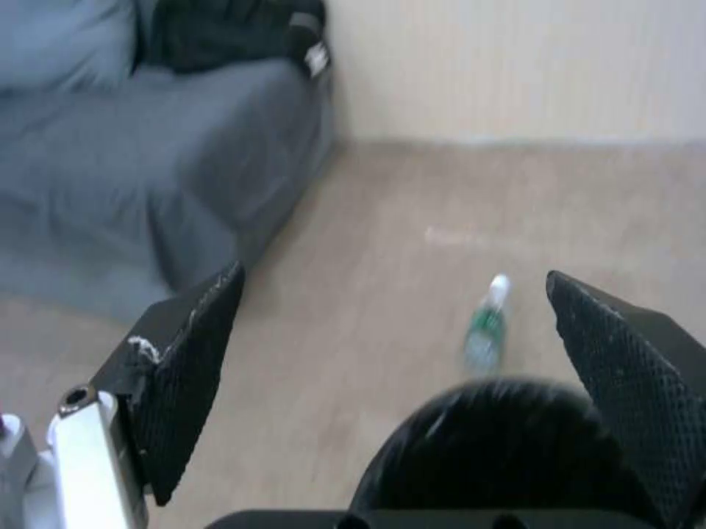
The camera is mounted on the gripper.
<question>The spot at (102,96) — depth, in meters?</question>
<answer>The camera is 0.919 m from the spot at (102,96).</answer>
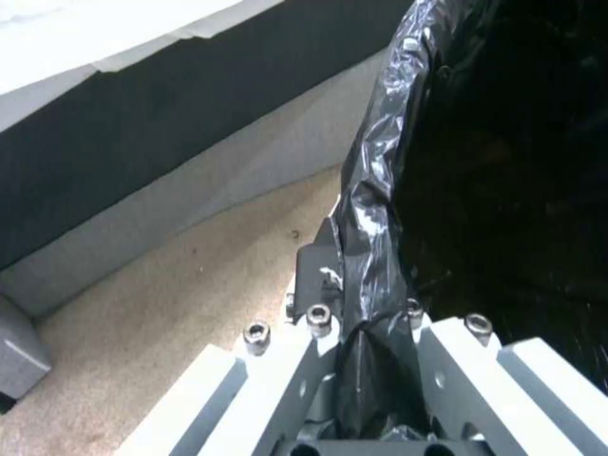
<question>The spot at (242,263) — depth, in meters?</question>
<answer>The camera is 0.585 m from the spot at (242,263).</answer>
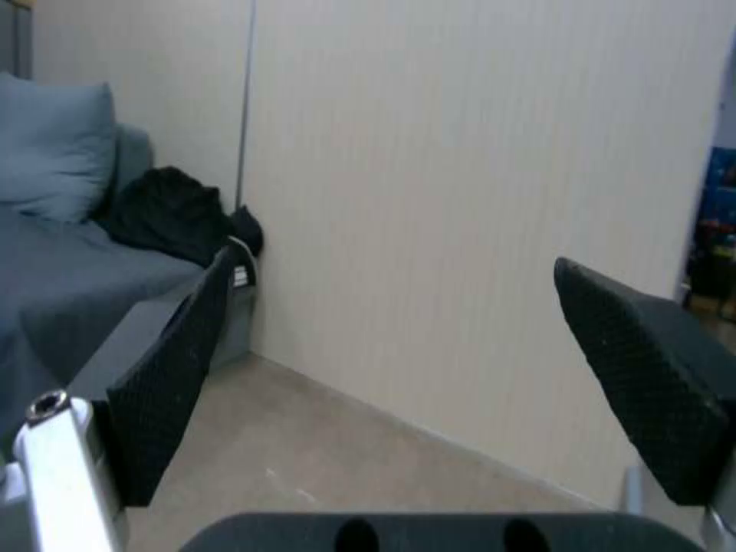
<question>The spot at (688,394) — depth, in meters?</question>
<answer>The camera is 0.073 m from the spot at (688,394).</answer>
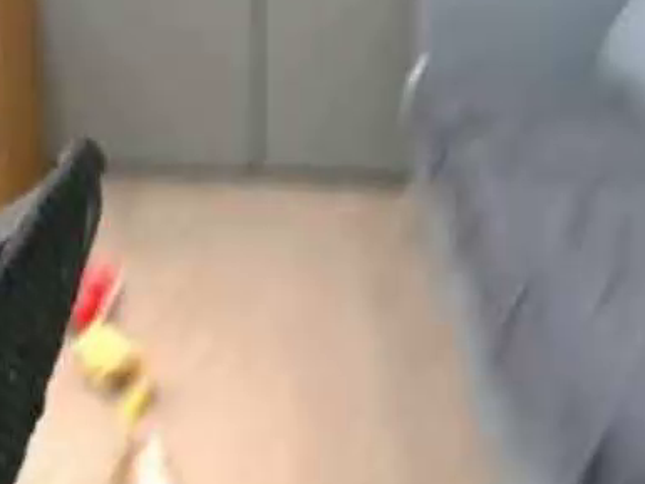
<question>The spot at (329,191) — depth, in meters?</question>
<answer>The camera is 2.029 m from the spot at (329,191).</answer>
